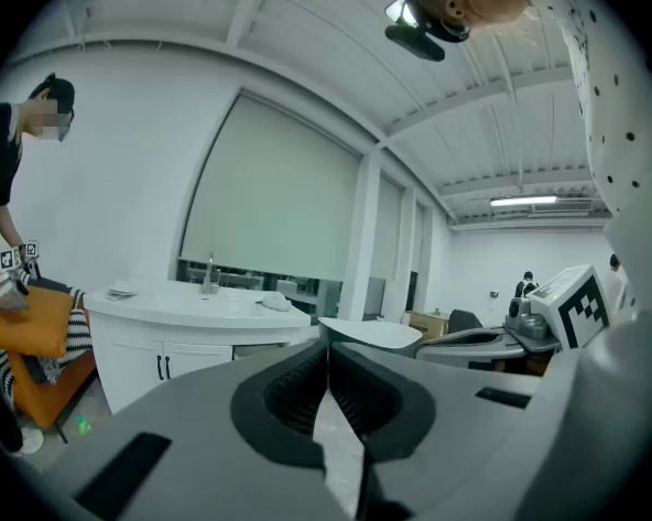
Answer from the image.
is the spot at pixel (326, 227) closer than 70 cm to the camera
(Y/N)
N.
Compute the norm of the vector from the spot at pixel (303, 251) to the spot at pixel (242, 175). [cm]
About 60.0 cm.
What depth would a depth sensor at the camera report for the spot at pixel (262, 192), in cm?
About 89.5 cm.
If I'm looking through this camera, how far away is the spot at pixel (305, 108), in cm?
About 80.7 cm.
